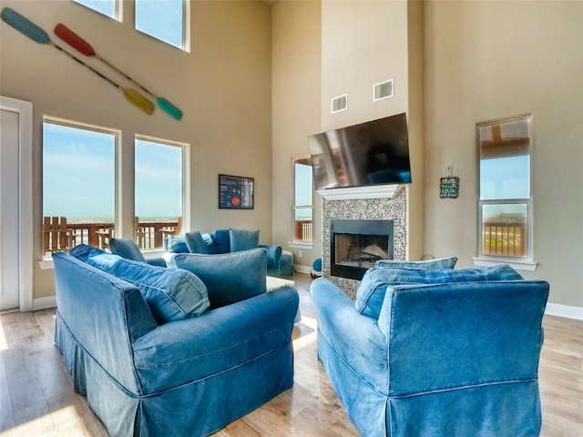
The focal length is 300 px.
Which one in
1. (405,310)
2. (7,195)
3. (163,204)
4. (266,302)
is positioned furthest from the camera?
(163,204)

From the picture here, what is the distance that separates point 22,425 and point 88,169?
336cm

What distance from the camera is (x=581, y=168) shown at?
3223mm

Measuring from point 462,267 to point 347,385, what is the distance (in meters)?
3.14

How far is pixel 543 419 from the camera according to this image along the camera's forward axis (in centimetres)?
169

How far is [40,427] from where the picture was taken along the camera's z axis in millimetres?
1612

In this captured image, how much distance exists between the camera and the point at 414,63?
13.2ft

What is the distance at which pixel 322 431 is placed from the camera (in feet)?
5.18

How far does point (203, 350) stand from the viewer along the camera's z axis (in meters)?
1.46

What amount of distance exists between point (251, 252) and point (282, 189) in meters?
4.53

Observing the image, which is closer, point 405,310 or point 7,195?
point 405,310

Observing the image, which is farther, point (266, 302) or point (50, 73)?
point (50, 73)

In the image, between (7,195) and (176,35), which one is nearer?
(7,195)

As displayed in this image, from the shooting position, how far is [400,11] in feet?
12.9

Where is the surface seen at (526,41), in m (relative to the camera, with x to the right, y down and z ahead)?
(2.78, -2.10, 3.55)

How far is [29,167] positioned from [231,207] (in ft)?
9.66

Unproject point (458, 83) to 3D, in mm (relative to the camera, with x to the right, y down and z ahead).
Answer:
(2249, -1820, 4031)

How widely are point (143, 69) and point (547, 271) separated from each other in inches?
237

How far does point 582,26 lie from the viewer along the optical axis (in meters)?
3.21

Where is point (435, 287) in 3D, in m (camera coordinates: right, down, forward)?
(0.61, 0.29, 1.27)

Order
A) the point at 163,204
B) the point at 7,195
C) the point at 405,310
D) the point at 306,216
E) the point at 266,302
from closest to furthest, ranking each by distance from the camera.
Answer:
the point at 405,310, the point at 266,302, the point at 7,195, the point at 163,204, the point at 306,216

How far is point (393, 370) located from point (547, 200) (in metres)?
3.39

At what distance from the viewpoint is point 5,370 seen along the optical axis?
2186 mm
